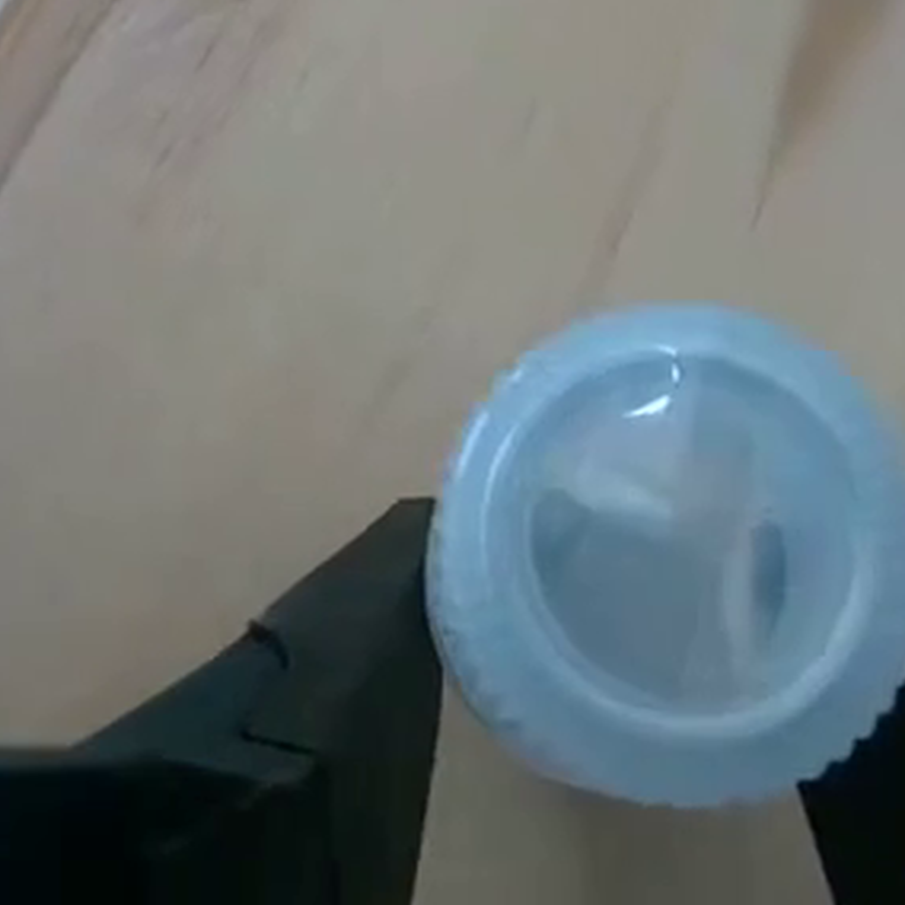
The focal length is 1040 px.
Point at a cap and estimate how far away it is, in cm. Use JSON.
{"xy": [680, 543], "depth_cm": 7.8}
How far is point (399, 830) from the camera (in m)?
0.08
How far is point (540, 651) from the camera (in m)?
0.07
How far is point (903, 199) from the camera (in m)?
0.15
